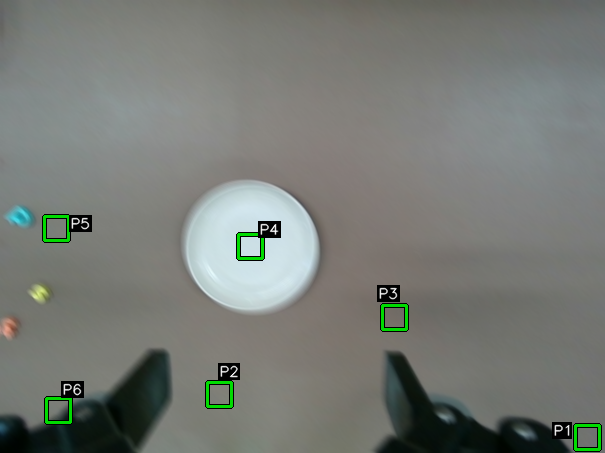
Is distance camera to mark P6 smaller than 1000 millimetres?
Yep

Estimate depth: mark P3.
581 millimetres

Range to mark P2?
607 millimetres

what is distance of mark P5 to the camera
565 millimetres

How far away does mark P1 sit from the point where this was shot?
603 millimetres

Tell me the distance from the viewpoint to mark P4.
561 millimetres

